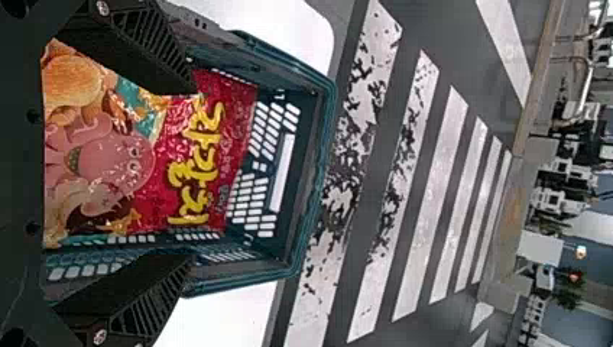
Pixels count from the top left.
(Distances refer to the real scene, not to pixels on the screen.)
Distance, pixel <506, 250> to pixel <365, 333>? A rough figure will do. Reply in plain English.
My estimate is 484 cm.
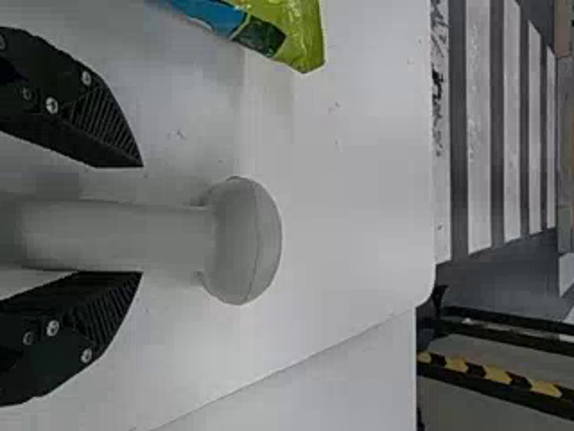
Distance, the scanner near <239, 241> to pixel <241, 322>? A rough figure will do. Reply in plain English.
My estimate is 11 cm.
